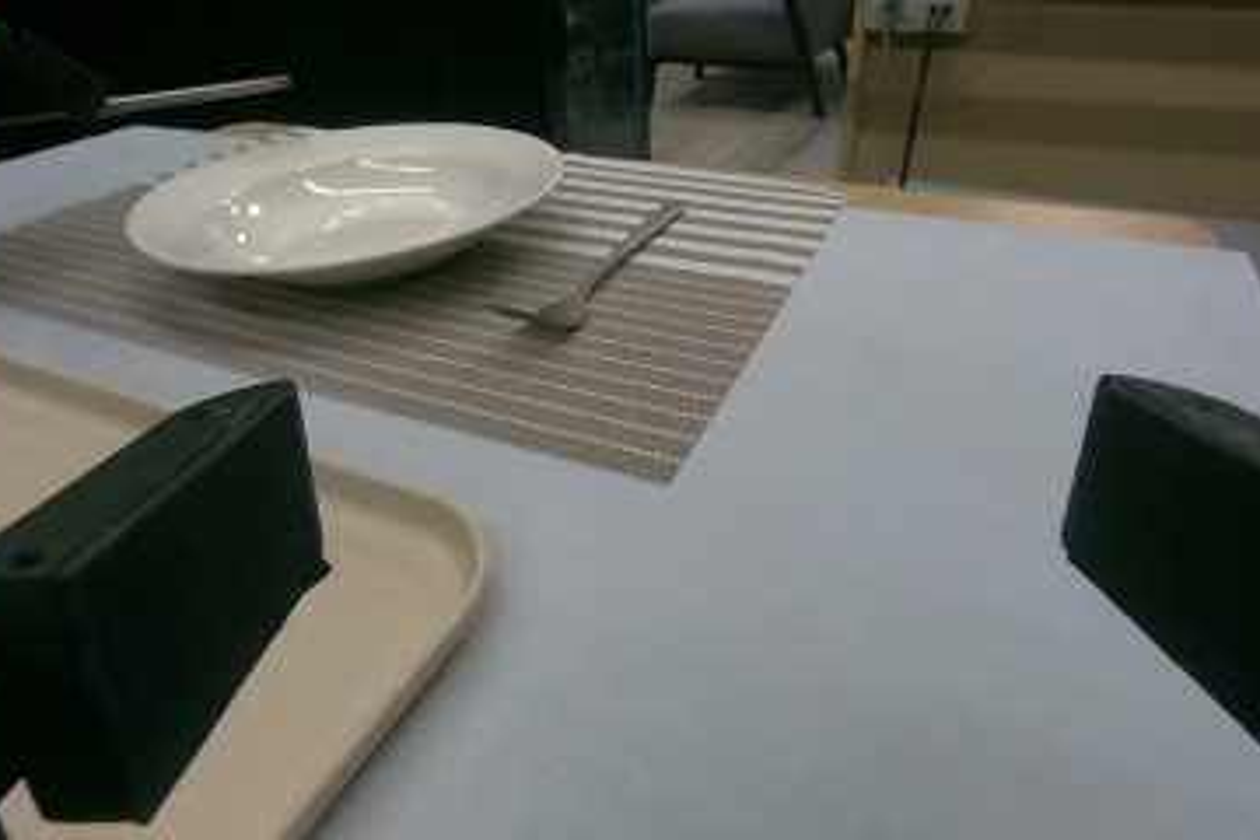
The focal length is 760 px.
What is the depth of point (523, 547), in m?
0.22
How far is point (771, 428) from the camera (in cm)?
26.5
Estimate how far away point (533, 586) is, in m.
0.21
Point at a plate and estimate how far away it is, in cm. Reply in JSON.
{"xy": [341, 194], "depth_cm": 44.5}
